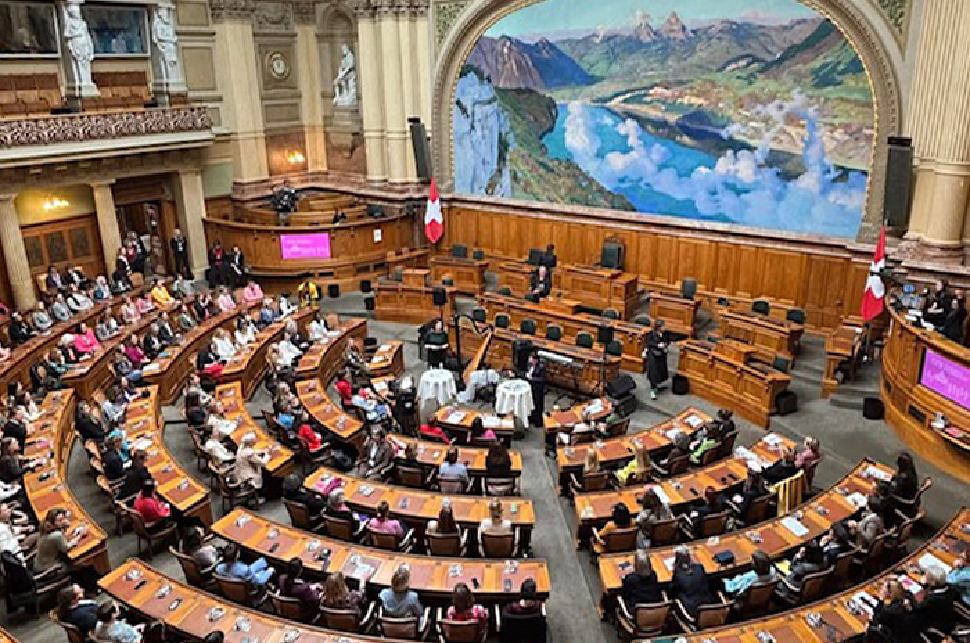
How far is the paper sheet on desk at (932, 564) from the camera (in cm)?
795.7
